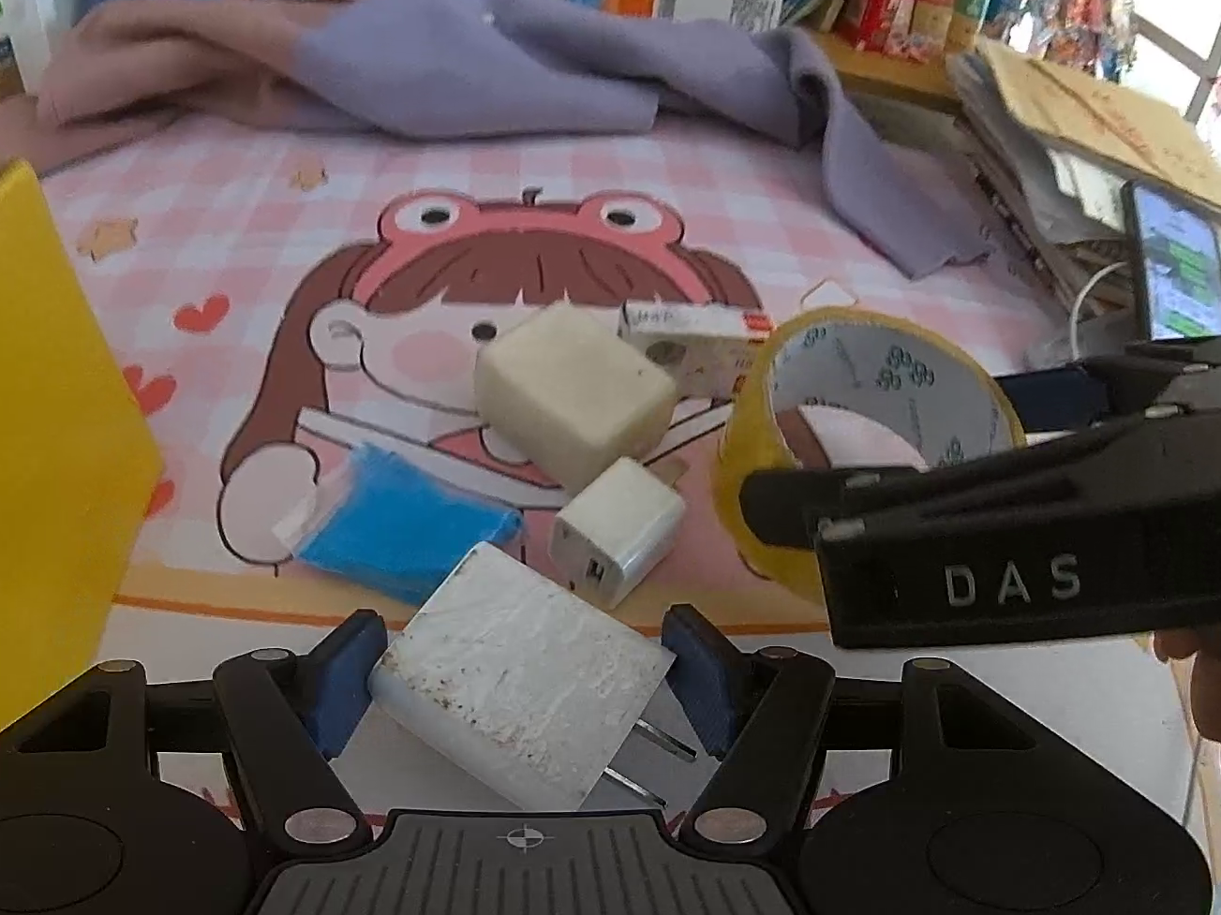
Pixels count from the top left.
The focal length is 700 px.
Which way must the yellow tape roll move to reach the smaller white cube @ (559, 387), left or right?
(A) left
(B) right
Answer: A
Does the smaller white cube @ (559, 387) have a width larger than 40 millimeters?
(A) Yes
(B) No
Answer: A
